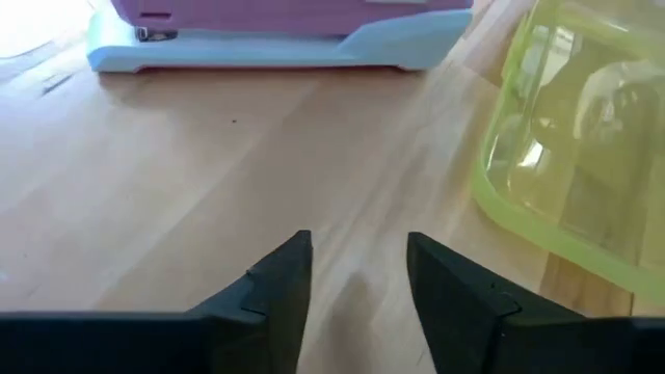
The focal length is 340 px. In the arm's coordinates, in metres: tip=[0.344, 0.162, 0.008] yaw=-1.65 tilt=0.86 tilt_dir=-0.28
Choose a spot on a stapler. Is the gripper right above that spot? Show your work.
Stapler: at (147, 32)
Going straight down, the gripper lands at: (349, 265)
Gap right in the image ≈ -0.086 m
Gap up in the image ≈ 0.081 m
Image right, in the arm's axes = (cos(yaw), sin(yaw)) = (cos(-1.65), sin(-1.65)) = (-0.079, -0.997)
Image up, in the arm's axes = (-sin(yaw), cos(yaw)) = (0.997, -0.079)
Move = gap right × image right + gap up × image up = -0.086 × (-0.079, -0.997) + 0.081 × (0.997, -0.079) = (0.088, 0.079) m
New position = tip + move = (0.344, 0.162) + (0.088, 0.079) = (0.432, 0.241) m
Distance to move = √(0.088² + 0.079²) = 0.118 m
Lined up (within 0.02 m)? 0.118 ≥ 0.02, so no
